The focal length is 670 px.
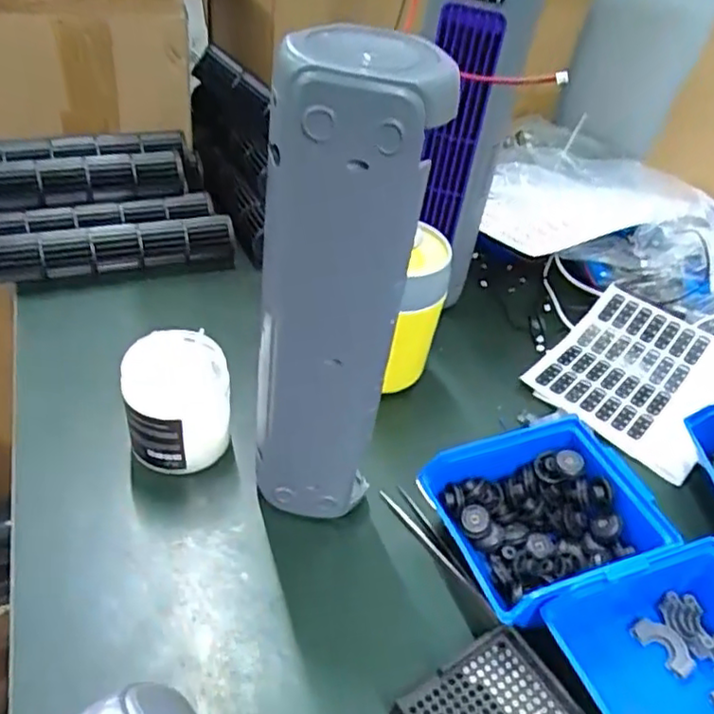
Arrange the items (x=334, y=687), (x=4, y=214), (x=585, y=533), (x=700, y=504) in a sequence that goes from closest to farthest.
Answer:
1. (x=334, y=687)
2. (x=585, y=533)
3. (x=700, y=504)
4. (x=4, y=214)

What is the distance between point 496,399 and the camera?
0.61 meters

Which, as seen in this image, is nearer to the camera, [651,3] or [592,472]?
[592,472]

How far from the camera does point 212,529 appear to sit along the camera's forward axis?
477 mm

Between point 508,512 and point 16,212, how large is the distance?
0.53 m

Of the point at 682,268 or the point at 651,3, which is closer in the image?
the point at 682,268

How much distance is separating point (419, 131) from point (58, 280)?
0.48 metres

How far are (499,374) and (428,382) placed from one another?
0.254ft

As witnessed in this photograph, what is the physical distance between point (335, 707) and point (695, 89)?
779 mm

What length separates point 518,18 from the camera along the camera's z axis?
54.6cm

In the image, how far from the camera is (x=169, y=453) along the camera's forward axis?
0.48m

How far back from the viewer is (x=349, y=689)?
39.2cm

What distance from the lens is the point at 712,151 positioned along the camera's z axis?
0.79m

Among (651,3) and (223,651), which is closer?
(223,651)

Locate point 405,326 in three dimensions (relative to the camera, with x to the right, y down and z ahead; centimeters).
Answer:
(3.9, -2.5, 53.1)

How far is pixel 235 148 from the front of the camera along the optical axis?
0.87m

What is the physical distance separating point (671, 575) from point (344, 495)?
0.742 feet

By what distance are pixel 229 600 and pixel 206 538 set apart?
0.05 metres

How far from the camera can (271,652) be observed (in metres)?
0.41

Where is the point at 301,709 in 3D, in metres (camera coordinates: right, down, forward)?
(-0.032, 0.204, 0.384)

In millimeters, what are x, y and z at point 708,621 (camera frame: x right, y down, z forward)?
(232, 174, 438)

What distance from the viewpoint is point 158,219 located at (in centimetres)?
69.0

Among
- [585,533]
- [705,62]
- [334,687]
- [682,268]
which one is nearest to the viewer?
[334,687]
